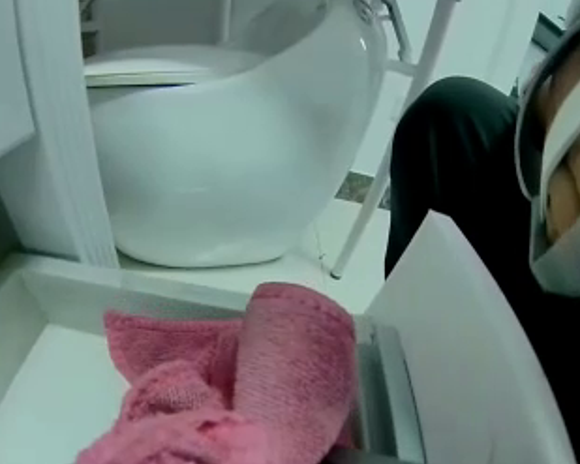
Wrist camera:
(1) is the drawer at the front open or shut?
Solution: the drawer is pulled open.
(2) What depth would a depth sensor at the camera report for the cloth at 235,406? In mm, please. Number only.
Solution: 66
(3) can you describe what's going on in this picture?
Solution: it looks like a bathroom, with a rounded white toilet behind a pale drawer that has pink fabric in it. someone in dark trousers is on the right, and a thin white leg or pole stands on the light floor near the toilet.
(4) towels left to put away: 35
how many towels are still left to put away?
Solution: 35 towels
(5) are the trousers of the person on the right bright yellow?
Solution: no, the trousers are dark, close to black.
